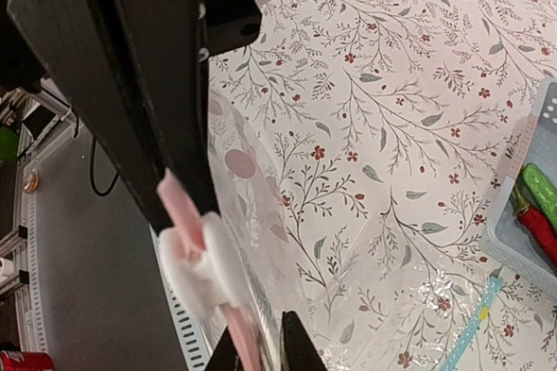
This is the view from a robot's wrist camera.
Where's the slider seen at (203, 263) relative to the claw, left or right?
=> left
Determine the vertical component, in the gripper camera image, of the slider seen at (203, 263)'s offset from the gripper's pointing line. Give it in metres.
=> 0.04 metres up
